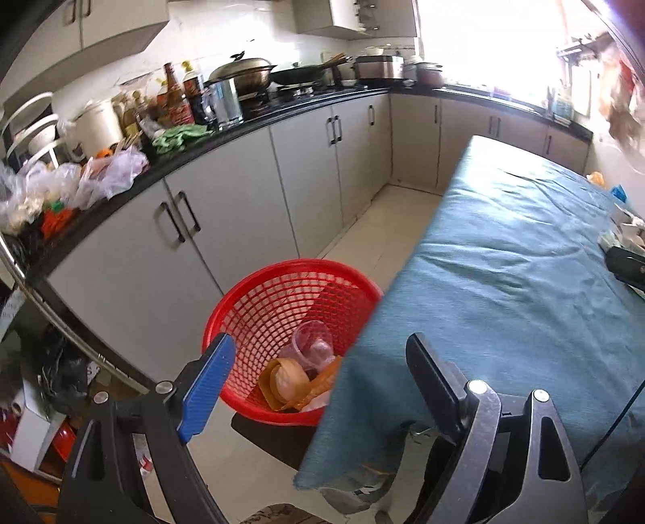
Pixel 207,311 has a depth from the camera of 76 cm.
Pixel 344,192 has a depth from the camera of 127 cm.
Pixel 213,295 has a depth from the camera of 76 cm.
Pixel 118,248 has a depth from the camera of 45 cm.
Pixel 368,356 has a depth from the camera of 16 cm.
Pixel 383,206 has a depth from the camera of 159 cm.
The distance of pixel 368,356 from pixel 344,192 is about 121 cm.
